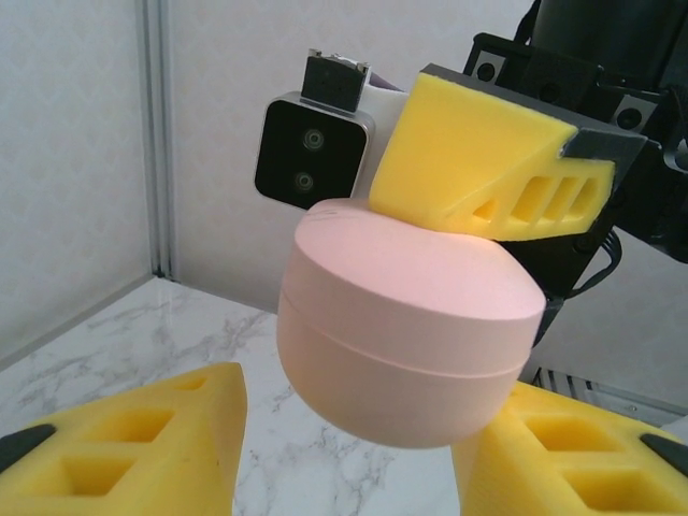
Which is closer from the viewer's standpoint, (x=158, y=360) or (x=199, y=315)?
(x=158, y=360)

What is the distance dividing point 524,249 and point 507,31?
52.3 cm

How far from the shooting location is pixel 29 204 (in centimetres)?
54.9

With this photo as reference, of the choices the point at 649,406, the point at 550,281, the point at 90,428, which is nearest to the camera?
the point at 90,428

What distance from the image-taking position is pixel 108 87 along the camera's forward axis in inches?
24.47

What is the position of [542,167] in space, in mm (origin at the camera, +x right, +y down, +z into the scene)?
(37, -16, 76)

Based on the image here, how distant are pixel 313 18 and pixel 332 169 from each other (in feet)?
1.750

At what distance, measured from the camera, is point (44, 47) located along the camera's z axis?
1.692 ft

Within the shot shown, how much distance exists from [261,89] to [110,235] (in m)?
0.353

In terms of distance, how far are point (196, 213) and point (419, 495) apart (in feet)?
1.969

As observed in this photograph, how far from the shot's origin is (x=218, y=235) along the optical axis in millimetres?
795

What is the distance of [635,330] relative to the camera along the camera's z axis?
634 mm

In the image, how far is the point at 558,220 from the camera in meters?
0.092

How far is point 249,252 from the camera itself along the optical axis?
0.787 metres

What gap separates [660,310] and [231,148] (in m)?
0.719

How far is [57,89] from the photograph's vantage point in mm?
545

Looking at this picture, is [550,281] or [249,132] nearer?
[550,281]

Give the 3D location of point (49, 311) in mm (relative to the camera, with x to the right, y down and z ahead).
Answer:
(-442, 82, 628)

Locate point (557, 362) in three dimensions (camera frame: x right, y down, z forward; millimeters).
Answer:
(358, 175, 691)

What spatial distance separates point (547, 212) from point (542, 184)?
10 mm

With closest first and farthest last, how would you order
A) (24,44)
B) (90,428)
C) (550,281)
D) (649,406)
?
(90,428) < (550,281) < (24,44) < (649,406)

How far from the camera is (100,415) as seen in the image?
0.206ft
